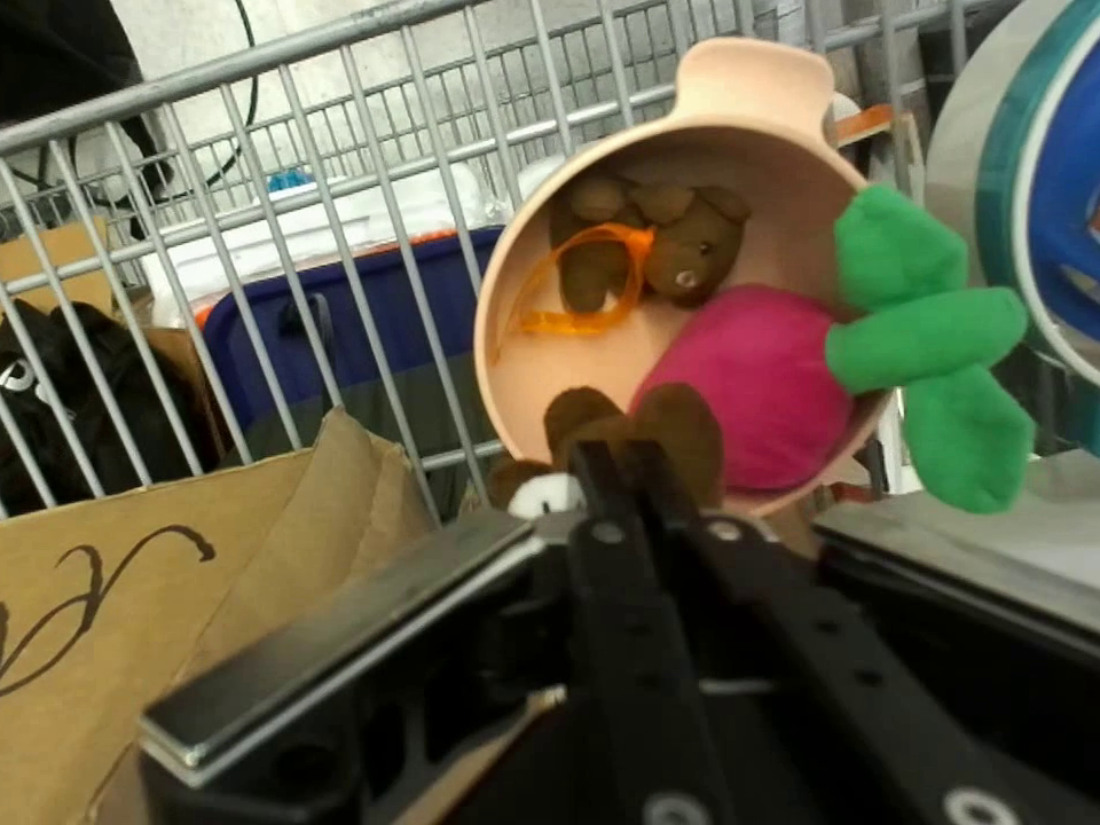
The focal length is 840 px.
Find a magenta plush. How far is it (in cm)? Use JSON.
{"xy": [753, 378], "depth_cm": 23.2}
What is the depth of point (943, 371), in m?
0.208
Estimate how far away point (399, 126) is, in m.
0.894
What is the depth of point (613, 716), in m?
0.083
